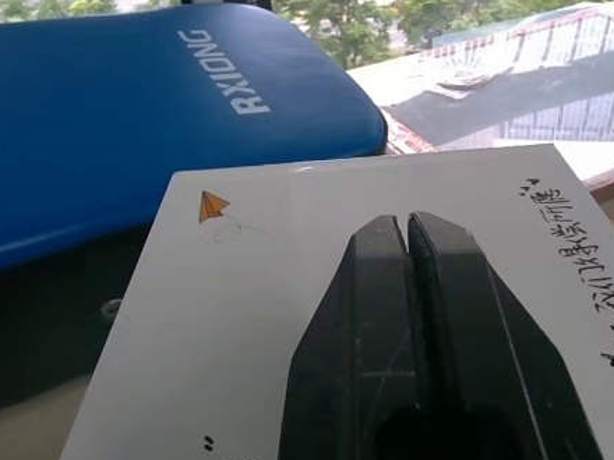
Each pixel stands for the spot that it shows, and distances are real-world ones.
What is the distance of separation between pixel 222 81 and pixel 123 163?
7.8cm

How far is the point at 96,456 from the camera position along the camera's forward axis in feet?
0.335

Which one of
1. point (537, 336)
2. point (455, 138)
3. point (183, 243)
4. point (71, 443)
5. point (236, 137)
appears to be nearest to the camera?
point (537, 336)

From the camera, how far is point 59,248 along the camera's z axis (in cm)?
20.0

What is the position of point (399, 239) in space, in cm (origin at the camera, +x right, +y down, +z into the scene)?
(1.5, 0.1, 8.8)

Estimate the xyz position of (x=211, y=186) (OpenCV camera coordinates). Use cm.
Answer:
(-2.6, -1.3, 16.2)

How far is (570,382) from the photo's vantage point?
6.0 centimetres

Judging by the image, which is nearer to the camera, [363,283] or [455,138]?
[363,283]

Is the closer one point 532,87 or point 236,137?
point 236,137

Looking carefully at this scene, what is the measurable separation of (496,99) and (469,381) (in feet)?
1.522

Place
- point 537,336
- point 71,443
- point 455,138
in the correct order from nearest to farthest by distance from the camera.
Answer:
point 537,336 < point 71,443 < point 455,138

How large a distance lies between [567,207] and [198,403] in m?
0.104

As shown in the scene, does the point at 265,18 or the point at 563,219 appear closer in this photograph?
the point at 563,219

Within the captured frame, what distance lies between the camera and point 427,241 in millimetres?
84

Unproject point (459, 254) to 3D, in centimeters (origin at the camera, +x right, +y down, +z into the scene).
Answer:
(2.2, 0.3, 7.7)

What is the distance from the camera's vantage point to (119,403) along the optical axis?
11.0cm

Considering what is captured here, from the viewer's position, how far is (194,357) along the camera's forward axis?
117 millimetres

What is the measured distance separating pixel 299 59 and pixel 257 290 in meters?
0.201

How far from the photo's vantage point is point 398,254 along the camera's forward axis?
0.080 m

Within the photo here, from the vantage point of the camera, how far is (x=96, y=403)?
0.362 feet

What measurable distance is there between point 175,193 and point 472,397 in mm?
121

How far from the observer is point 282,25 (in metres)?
0.316

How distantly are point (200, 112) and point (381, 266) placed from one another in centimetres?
20.1
